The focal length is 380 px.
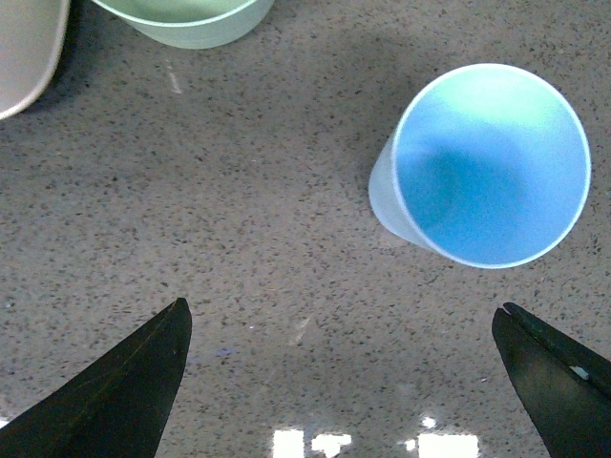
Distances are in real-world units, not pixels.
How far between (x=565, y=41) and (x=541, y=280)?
0.490 ft

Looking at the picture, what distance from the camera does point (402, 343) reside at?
8.69 inches

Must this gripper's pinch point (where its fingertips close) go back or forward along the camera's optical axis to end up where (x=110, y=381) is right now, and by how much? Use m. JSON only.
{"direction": "back", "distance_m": 0.033}

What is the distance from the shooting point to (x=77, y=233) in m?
0.21

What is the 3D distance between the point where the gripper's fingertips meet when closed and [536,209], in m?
0.11

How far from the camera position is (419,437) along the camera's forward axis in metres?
0.22

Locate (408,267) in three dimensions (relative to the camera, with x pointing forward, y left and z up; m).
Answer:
(0.222, -0.060, -0.019)

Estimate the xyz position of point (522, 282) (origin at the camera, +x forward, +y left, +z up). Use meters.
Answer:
(0.226, -0.130, -0.029)

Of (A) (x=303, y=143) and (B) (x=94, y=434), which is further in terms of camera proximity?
(A) (x=303, y=143)

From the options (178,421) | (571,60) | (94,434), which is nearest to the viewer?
(94,434)

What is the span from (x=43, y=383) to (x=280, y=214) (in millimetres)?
158

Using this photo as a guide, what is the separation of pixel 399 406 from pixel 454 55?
0.21 meters

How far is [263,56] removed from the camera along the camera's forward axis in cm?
22.0

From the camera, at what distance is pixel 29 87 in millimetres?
186

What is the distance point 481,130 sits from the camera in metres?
0.18

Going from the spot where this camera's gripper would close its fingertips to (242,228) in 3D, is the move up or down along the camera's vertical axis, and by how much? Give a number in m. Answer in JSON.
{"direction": "up", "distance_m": 0.025}

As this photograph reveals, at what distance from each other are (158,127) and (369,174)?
0.12 metres

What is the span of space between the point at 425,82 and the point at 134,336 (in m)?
0.21

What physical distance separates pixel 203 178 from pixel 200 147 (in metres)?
0.02

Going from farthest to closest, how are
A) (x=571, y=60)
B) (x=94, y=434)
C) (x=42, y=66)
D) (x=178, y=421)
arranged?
(x=571, y=60) > (x=178, y=421) > (x=42, y=66) > (x=94, y=434)

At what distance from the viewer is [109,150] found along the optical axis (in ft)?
0.69

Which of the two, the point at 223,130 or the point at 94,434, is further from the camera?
the point at 223,130

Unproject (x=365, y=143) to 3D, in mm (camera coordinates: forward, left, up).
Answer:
(223, -35, 53)

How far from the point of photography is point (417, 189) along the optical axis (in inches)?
8.74

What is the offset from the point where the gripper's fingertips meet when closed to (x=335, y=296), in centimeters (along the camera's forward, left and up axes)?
(11.7, -0.9, -1.4)

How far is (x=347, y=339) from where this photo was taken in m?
0.22
